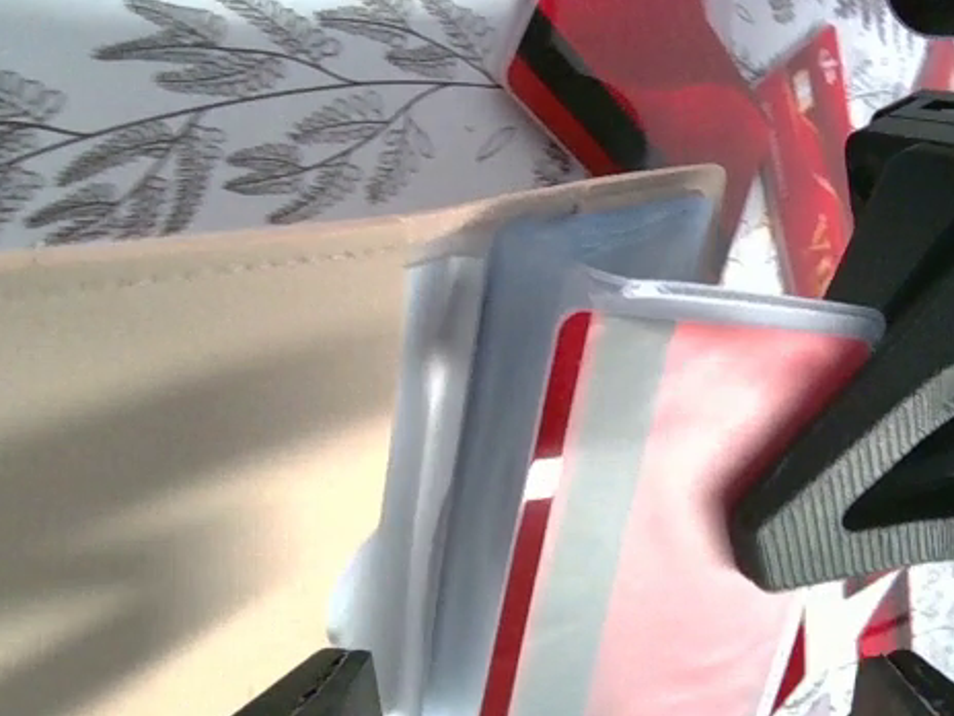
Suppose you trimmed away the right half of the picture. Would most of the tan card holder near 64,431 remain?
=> Yes.
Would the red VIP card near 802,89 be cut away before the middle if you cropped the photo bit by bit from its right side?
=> Yes.
